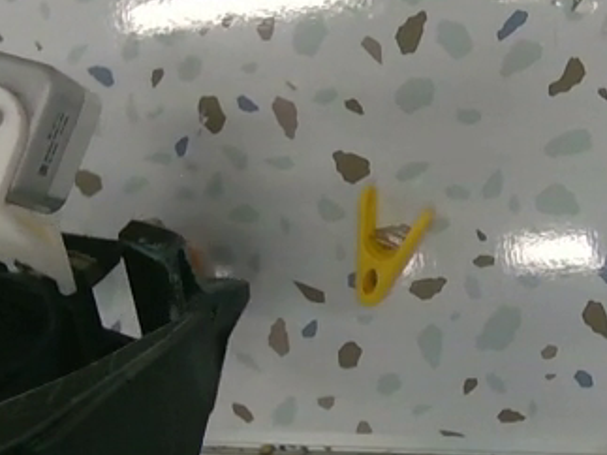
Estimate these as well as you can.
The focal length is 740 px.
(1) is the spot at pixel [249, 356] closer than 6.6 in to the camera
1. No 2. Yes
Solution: 1
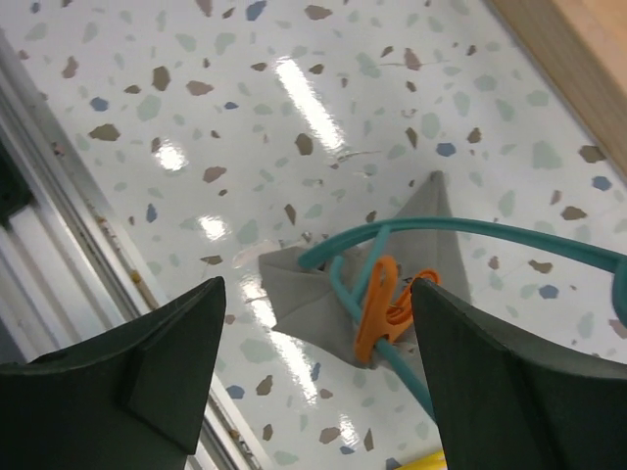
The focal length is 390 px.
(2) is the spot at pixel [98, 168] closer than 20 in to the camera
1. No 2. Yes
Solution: 2
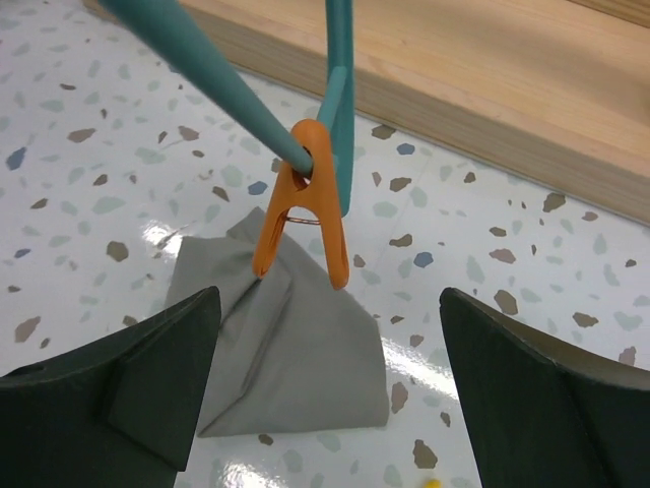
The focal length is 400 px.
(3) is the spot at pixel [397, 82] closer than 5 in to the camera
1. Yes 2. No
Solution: 2
